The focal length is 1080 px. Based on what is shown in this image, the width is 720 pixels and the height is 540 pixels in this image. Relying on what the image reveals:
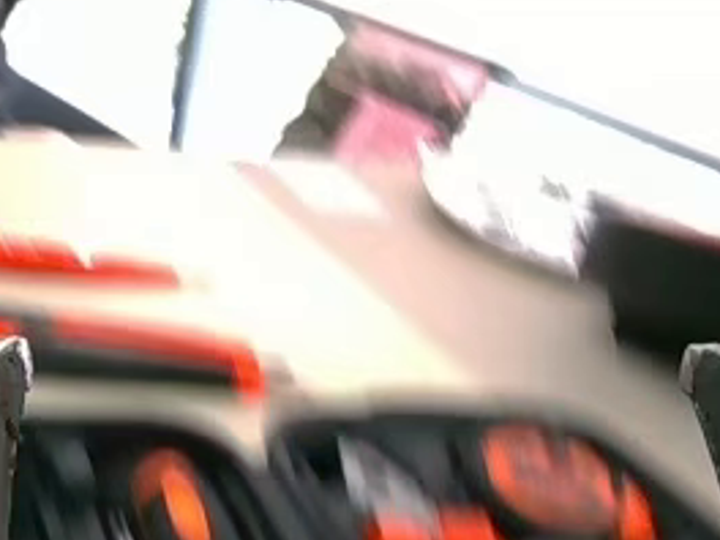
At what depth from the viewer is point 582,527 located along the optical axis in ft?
1.114

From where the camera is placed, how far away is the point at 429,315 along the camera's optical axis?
55.5 cm

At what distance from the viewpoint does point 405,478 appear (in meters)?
0.345

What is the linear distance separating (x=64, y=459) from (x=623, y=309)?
32.0 centimetres

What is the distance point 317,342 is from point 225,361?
71mm

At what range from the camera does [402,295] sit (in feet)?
1.877

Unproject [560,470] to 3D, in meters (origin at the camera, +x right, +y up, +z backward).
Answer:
(0.068, -0.067, -0.365)

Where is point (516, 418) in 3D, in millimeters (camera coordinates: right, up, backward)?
(57, -53, -393)

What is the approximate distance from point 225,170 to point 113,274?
0.222 metres

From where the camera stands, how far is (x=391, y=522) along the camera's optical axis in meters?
0.316

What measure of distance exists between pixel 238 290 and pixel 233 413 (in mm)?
126

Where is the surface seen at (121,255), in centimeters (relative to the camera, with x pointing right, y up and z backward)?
(-11.9, 0.8, -53.6)

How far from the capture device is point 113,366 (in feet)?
1.337

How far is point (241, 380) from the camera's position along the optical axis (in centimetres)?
42.6

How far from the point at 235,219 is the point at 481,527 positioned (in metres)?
0.349

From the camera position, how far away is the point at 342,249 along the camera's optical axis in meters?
0.625

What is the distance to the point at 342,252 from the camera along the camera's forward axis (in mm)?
620
